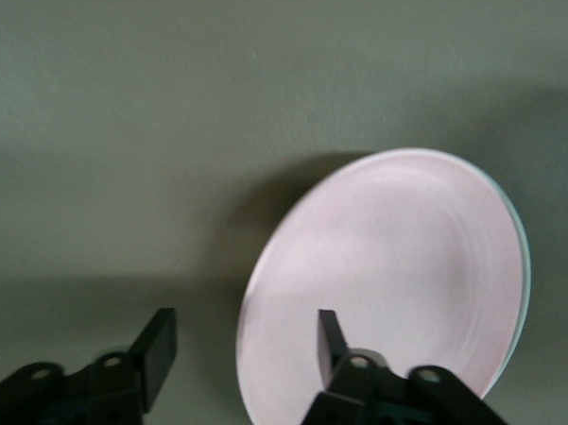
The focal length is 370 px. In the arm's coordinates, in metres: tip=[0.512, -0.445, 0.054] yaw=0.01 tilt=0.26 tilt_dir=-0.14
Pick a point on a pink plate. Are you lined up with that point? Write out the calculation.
Pink plate: at (407, 243)
Where the gripper would land: (227, 296)
Offset right in the image ≈ 0.113 m
Offset up in the image ≈ 0.027 m
Image right, in the arm's axes = (cos(yaw), sin(yaw)) = (cos(0.01), sin(0.01)) = (1.000, 0.010)
Image up, in the arm's axes = (-sin(yaw), cos(yaw)) = (-0.010, 1.000)
Move = offset right * image right + offset up * image up = 0.113 * (1.000, 0.010) + 0.027 * (-0.010, 1.000) = (0.113, 0.028) m
New position = tip + move = (0.512, -0.445) + (0.113, 0.028) = (0.625, -0.417) m
Length of the move = sqrt(0.113^2 + 0.028^2) = 0.116 m
Lined up (within 0.02 m)? 0.116 >= 0.02, so no
